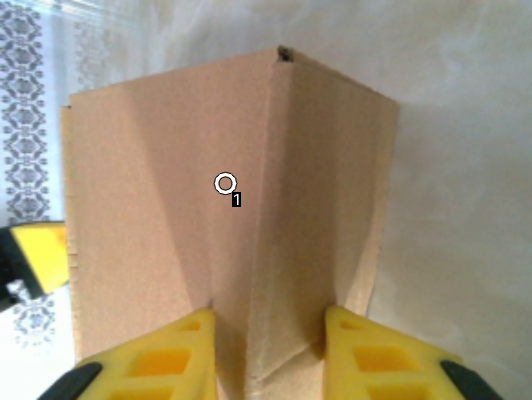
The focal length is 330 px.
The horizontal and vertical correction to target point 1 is 0.011 m to the left and 0.042 m up.
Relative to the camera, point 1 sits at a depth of 0.080 m.
